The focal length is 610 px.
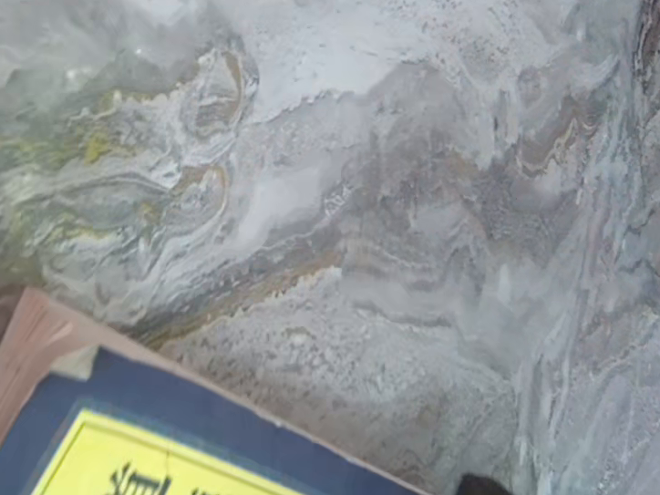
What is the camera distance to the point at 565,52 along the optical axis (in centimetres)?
29.9

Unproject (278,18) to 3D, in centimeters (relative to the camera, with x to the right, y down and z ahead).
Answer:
(-1.4, -5.9, 16.5)

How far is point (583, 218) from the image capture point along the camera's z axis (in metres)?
0.334

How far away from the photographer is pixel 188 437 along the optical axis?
0.136 m

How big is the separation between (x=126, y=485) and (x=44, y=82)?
3.16 inches

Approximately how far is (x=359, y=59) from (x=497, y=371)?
0.481 ft

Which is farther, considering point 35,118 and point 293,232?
point 293,232

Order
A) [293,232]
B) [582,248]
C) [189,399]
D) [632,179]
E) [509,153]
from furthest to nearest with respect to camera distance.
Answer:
[632,179] → [582,248] → [509,153] → [293,232] → [189,399]

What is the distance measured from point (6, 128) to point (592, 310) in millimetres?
311

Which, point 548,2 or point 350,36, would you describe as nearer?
point 350,36

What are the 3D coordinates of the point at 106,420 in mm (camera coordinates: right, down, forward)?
(-44, 32, 118)

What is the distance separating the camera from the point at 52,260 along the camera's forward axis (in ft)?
0.406

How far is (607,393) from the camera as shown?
382mm

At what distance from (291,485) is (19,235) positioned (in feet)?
0.301

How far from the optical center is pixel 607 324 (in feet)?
1.214

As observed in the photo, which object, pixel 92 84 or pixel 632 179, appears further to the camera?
pixel 632 179

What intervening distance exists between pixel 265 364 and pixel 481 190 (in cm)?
12.0

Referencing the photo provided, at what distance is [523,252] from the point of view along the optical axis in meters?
0.291

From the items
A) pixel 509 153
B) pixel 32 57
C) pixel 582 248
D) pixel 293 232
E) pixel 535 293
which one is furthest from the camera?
pixel 582 248

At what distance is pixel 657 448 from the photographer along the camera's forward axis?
17.80 inches

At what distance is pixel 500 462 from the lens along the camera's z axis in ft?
0.976

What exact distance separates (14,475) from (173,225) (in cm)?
6.3

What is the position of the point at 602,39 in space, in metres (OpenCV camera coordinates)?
(0.123, -0.094, 0.327)
